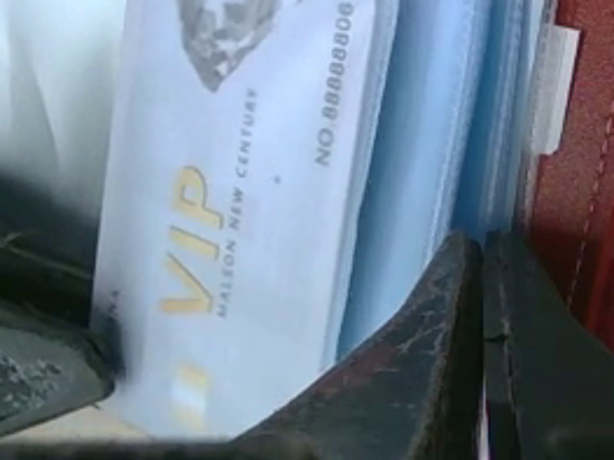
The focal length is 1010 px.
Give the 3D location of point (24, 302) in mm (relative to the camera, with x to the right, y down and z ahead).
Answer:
(-50, 12, 202)

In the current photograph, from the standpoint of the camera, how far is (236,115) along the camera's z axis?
0.166m

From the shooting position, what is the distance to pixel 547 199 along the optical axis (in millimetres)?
147

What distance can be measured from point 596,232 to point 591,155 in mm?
11

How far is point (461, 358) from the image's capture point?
0.326ft

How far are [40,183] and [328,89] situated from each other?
0.284 ft

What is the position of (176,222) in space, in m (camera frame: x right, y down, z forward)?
(-0.021, -0.002, 0.180)

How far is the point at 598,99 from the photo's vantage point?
14.0cm

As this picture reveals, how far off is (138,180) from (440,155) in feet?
0.198

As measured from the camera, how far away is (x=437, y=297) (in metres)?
0.115

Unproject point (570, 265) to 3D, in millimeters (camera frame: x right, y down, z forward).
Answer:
(39, 5, 146)

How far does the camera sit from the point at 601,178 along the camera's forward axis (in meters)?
0.141

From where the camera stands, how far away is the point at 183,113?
174mm

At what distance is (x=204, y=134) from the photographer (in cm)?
17.2

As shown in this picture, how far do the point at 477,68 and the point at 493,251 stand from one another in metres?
0.027

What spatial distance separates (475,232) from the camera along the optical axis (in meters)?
0.150

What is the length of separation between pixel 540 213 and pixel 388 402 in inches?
2.71
